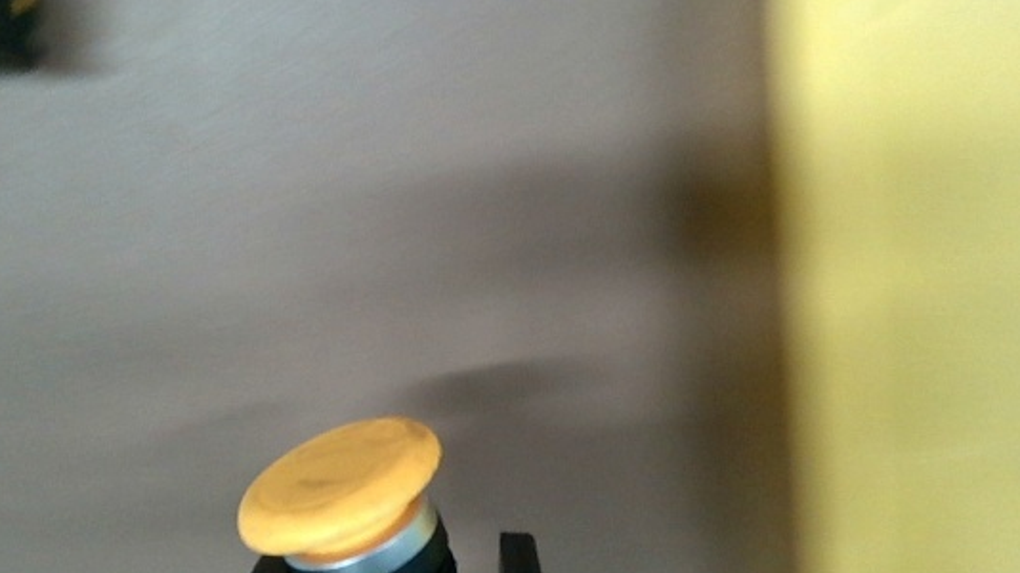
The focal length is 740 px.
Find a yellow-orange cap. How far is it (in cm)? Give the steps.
Position in the image: (342, 486)
Endpoints: (250, 546), (436, 438)
Size in pixels = sqrt((436 - 250)^2 + (546 - 438)^2) = 215 px
Real size: about 3.9 cm
Distance from the camera = focal length * real size / size in pixels = 740 * 3.9 / 215 = 13.4 cm
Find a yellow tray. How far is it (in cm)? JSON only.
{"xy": [931, 325], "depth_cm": 19.5}
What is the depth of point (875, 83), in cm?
18.0
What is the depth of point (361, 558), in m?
0.130
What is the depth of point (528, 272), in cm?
19.4
